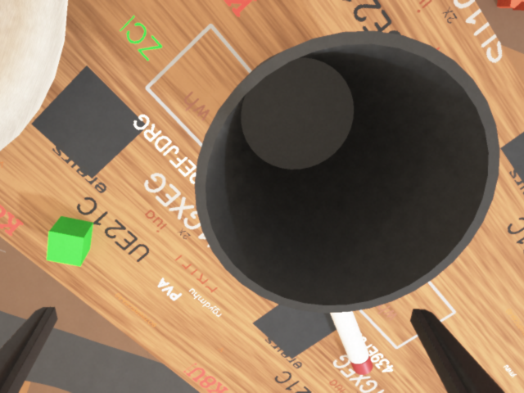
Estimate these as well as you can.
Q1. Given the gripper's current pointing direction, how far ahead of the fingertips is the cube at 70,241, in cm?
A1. 9.7 cm

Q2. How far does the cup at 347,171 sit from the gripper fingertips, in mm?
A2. 107 mm

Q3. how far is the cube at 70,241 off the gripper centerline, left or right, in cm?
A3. Left by 8.1 cm

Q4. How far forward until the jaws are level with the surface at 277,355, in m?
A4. 0.112 m

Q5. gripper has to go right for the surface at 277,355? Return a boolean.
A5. True

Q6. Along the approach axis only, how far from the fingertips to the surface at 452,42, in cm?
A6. 12.0 cm

